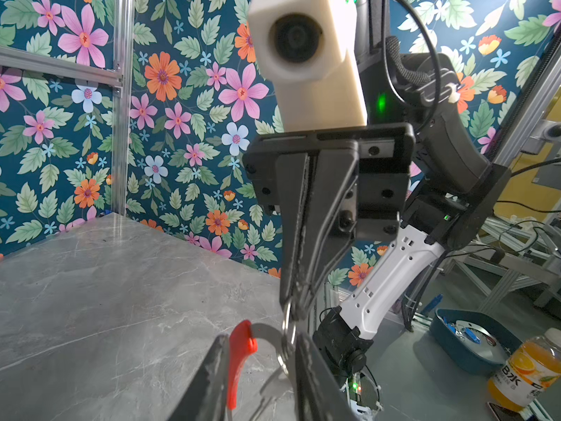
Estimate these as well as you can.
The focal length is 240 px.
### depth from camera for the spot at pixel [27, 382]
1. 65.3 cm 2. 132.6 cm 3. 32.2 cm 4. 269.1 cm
3. 32.2 cm

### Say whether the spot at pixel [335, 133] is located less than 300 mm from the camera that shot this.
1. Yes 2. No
1. Yes

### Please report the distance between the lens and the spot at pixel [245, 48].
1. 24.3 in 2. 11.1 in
1. 24.3 in

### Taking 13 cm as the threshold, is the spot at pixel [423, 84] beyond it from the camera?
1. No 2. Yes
2. Yes

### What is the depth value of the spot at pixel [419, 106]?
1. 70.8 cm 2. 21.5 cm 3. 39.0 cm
2. 21.5 cm

